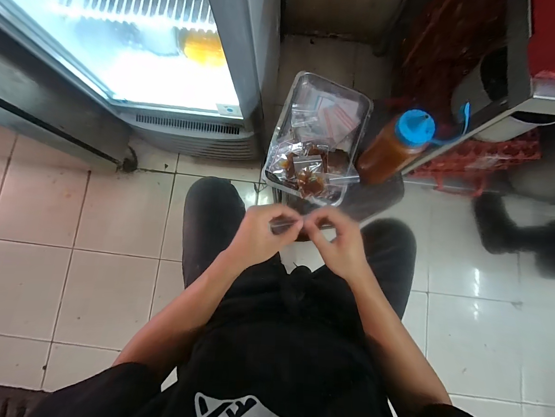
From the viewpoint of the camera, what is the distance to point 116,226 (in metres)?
1.140

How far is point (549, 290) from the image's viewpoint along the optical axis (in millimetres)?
1034

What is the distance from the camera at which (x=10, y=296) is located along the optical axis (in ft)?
3.460

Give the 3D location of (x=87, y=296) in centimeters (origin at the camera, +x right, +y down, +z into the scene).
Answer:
(-84.0, 39.1, 108.1)

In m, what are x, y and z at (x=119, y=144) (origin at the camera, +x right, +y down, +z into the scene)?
(-0.632, -0.256, 0.981)

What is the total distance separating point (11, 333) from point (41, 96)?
1.065 metres

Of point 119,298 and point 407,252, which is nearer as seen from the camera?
point 407,252

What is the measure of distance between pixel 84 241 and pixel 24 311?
37.3cm

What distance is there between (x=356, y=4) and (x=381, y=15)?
116 mm

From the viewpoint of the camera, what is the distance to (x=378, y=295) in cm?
38.0

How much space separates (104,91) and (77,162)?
1.693ft

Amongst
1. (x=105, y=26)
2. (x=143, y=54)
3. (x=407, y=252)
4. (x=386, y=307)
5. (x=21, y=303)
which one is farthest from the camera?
(x=21, y=303)

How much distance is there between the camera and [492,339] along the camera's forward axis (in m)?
1.070

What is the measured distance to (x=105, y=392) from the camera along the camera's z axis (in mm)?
280

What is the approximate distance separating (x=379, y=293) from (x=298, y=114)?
434mm

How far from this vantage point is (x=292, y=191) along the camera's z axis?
558mm

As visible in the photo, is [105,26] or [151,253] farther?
[151,253]

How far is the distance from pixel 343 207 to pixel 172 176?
2.758 feet

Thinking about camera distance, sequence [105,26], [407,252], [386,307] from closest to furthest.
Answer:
[386,307]
[407,252]
[105,26]

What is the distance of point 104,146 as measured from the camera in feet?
2.968

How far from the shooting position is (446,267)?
3.987 ft

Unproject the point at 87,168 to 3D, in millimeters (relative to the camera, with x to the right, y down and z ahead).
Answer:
(-869, -184, 1120)
